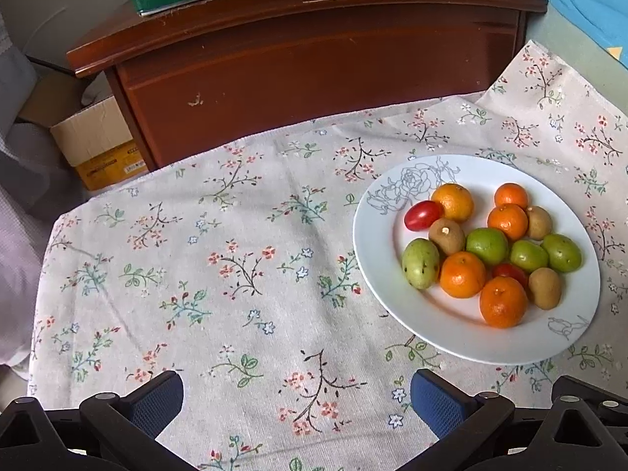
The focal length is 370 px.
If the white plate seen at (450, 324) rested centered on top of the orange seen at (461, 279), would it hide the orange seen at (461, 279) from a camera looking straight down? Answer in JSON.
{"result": "yes"}
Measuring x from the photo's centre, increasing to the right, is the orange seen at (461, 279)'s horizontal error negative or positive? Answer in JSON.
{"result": "positive"}
